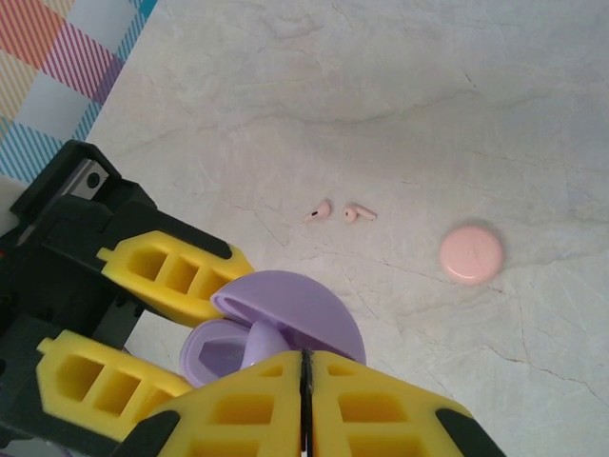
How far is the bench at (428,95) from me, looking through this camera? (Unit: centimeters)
approx. 36.8 centimeters
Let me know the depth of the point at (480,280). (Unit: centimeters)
approx. 30.1 centimeters
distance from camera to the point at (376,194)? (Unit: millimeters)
approx. 370 millimeters
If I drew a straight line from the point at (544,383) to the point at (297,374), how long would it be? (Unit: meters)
approx. 0.290 meters
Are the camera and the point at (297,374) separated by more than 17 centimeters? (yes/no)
no
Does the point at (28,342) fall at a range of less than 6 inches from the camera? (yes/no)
yes
